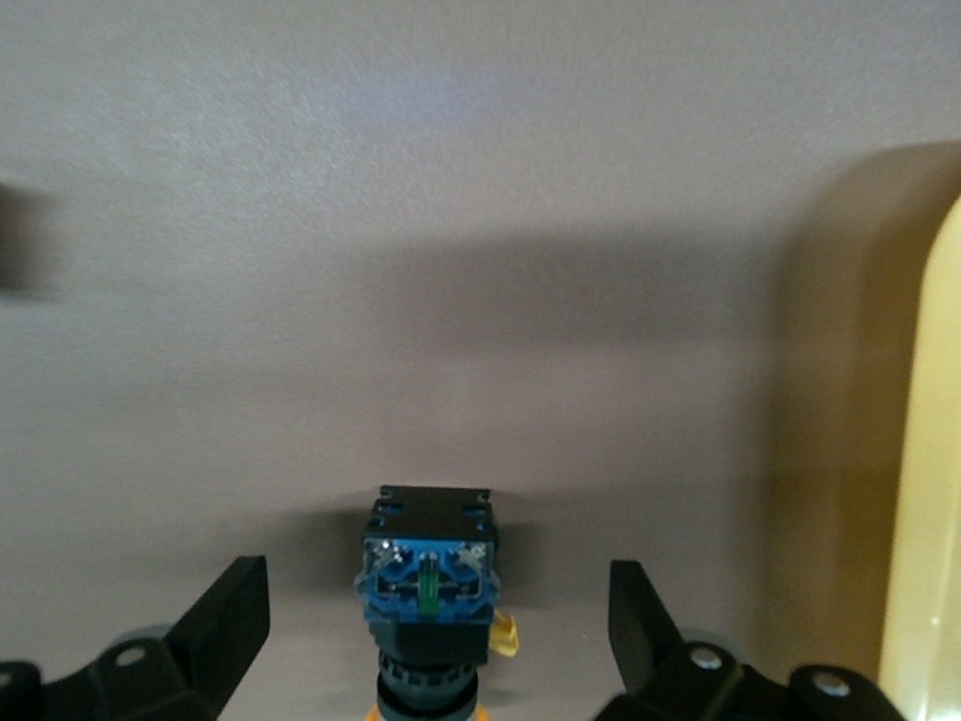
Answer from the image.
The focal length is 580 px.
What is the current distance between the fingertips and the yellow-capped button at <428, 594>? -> 0.8 inches.
